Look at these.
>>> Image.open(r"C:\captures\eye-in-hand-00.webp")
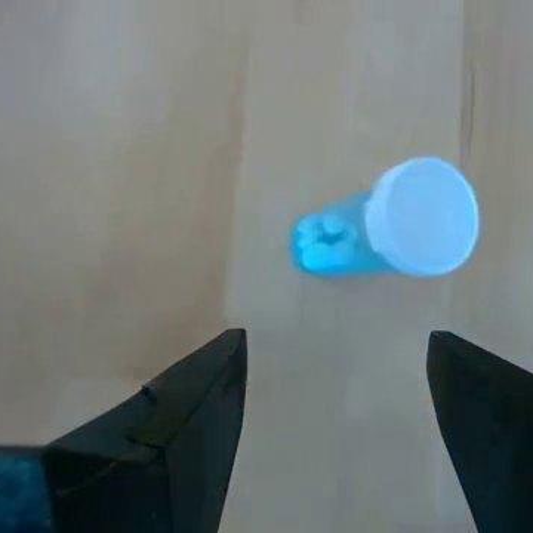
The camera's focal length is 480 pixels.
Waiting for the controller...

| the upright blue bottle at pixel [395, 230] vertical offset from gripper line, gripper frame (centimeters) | 2.7 up |
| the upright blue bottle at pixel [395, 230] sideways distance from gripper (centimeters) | 1.1 right |
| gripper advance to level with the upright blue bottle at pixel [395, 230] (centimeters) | 0.9 |
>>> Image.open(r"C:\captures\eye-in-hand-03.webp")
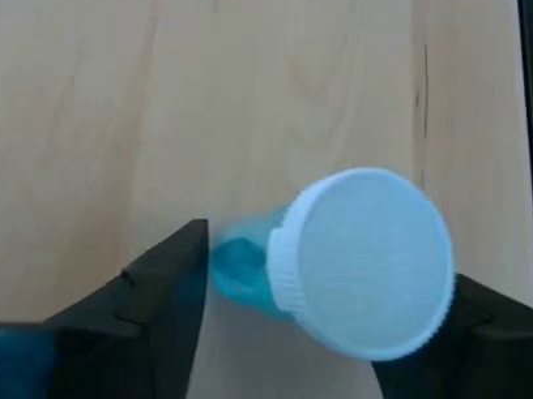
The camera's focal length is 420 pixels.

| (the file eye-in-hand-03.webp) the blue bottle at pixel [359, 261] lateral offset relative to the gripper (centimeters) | 0.7 right |
